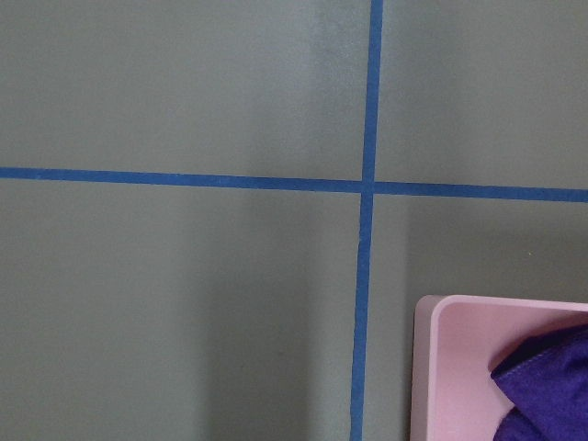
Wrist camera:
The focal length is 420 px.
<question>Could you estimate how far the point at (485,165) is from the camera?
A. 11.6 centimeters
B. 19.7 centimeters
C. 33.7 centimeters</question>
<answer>C.</answer>
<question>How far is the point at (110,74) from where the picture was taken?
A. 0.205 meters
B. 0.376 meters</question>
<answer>B.</answer>
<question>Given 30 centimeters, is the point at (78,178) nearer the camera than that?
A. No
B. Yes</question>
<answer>A.</answer>
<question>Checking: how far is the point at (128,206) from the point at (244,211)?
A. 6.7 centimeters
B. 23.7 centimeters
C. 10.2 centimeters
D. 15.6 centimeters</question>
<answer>C.</answer>
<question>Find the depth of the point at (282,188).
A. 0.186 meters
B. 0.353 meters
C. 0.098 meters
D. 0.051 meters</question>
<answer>B.</answer>
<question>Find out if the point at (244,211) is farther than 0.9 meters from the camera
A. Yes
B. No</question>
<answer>B.</answer>
